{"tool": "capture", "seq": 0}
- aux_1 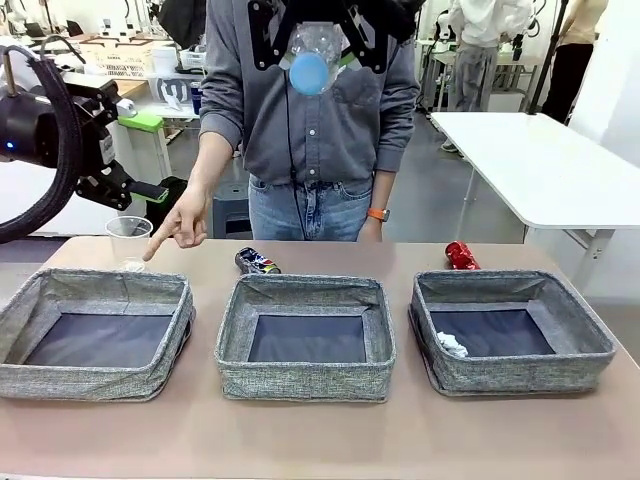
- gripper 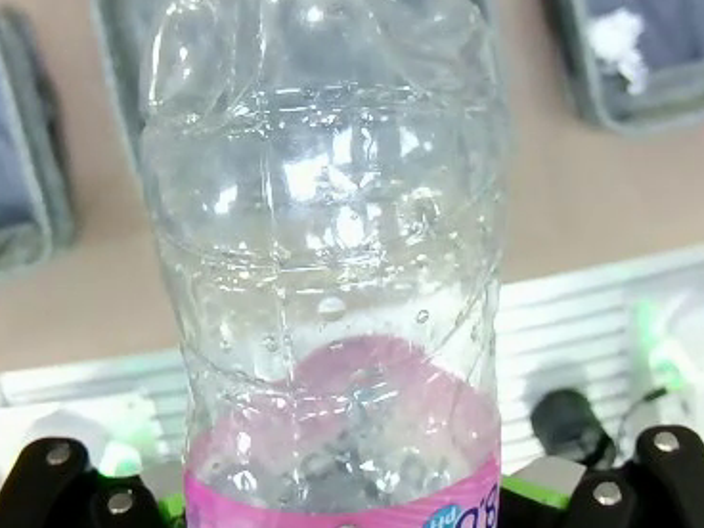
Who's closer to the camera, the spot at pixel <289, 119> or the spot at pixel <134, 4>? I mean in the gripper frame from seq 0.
the spot at pixel <289, 119>

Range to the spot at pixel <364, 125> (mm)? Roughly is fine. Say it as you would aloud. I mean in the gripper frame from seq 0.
ninety-three millimetres

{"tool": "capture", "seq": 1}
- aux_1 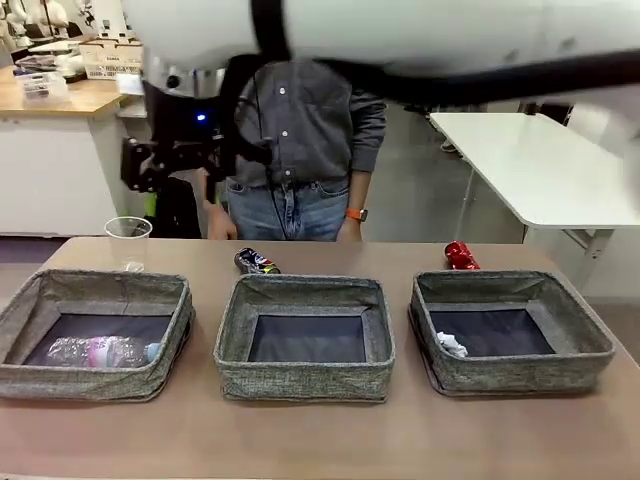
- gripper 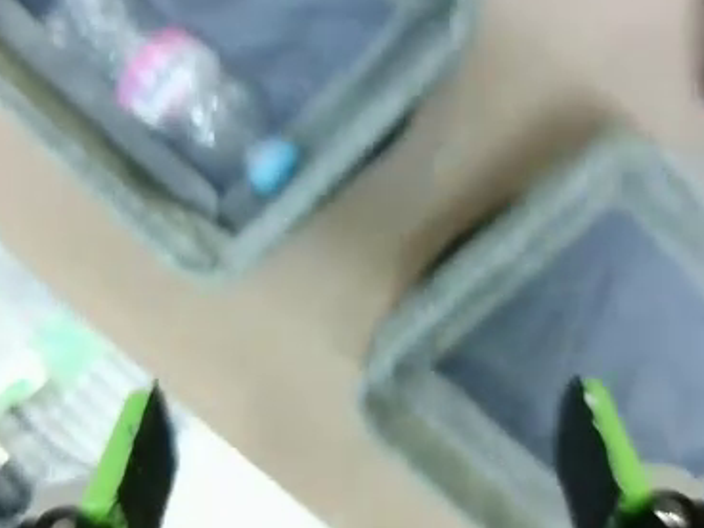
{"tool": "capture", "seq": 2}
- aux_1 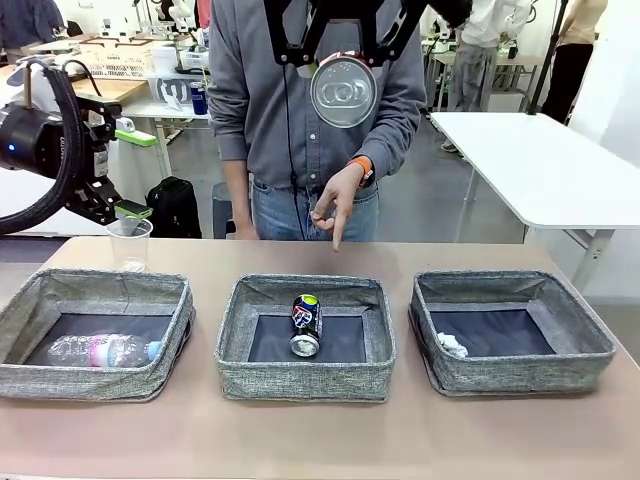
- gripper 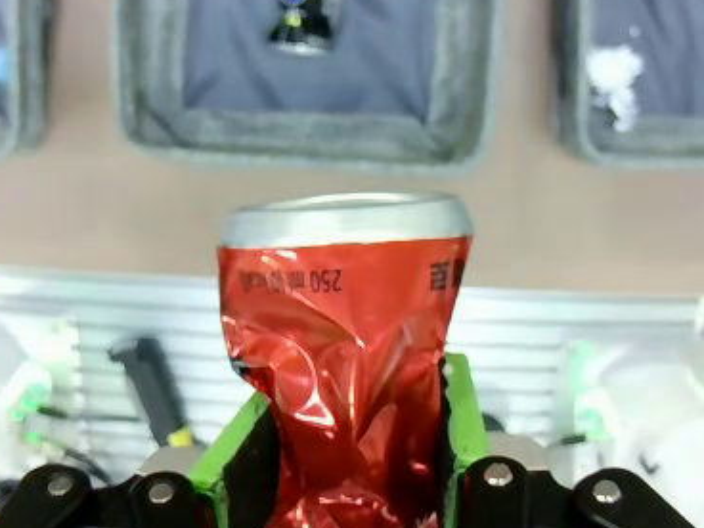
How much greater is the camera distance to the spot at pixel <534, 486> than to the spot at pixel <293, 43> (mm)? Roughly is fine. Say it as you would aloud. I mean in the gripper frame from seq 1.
sixty-two millimetres

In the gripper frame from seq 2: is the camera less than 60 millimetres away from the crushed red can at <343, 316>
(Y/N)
N

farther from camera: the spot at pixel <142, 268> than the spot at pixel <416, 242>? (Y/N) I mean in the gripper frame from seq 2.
Y

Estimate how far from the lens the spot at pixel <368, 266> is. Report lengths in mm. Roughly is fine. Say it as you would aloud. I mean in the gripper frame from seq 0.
ninety-five millimetres

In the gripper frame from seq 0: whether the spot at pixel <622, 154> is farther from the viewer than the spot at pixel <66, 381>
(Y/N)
N

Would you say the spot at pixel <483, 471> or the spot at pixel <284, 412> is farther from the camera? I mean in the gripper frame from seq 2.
the spot at pixel <284, 412>

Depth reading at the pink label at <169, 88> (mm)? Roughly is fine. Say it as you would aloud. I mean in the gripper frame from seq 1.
three hundred sixty-six millimetres

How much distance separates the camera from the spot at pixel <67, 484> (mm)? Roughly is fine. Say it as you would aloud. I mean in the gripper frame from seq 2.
one hundred fourteen millimetres

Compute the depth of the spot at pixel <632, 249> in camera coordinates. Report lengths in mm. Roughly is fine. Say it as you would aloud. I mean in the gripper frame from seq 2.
six hundred twenty-five millimetres

